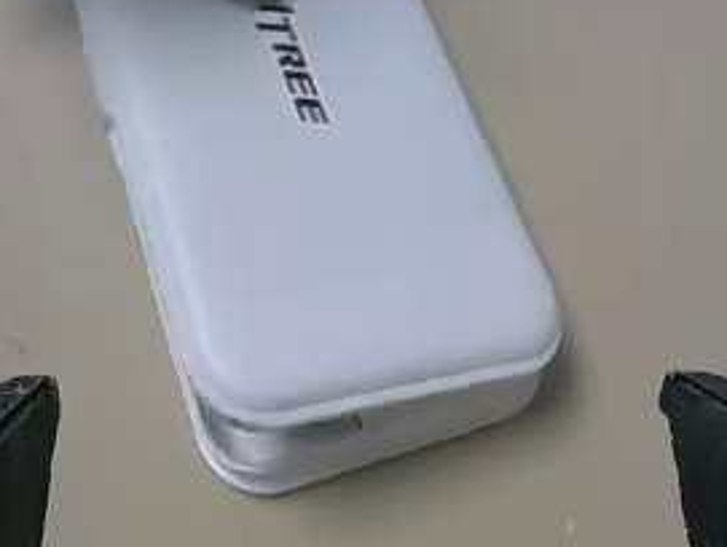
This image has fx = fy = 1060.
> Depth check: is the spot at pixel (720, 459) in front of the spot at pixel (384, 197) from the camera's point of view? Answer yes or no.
yes
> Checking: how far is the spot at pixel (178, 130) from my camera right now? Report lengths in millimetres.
I'd estimate 268 millimeters.
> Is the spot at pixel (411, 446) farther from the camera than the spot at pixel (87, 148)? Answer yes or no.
no
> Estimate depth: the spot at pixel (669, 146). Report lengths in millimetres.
289 millimeters, roughly.
